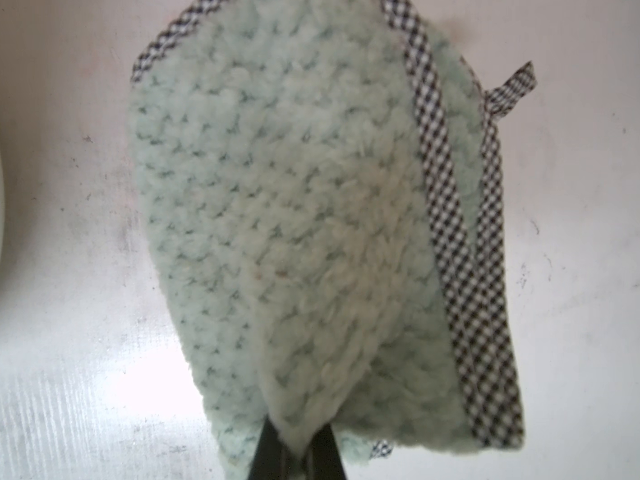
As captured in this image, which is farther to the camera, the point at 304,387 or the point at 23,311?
the point at 23,311

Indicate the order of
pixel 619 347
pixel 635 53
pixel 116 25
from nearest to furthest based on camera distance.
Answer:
pixel 116 25 < pixel 635 53 < pixel 619 347

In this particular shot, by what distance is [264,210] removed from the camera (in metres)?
0.089

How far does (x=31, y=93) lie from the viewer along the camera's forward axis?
14.0cm

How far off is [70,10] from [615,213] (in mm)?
299

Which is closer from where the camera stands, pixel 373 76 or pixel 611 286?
pixel 373 76

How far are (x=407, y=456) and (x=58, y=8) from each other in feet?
0.962

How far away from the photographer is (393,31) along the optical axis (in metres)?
0.081

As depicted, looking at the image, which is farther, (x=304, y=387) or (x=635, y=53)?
(x=635, y=53)

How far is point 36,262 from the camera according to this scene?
0.151 m

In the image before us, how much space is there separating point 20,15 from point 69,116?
0.156 ft

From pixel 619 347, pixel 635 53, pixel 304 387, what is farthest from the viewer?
pixel 619 347

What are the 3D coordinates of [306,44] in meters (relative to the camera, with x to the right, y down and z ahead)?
(-0.004, -0.049, 0.082)

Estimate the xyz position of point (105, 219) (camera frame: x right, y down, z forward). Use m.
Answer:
(-0.114, -0.010, 0.152)

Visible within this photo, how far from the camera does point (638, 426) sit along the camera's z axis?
0.200 m

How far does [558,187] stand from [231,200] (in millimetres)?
177

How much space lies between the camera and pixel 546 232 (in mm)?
178

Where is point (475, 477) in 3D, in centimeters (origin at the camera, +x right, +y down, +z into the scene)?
(9.5, 13.7, 19.4)

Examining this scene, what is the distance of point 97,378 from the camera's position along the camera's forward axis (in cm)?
16.2

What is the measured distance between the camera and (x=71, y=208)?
14.9cm

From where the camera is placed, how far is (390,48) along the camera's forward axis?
8.2 centimetres

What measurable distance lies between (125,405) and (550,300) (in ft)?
0.823

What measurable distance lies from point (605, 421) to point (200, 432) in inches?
9.62
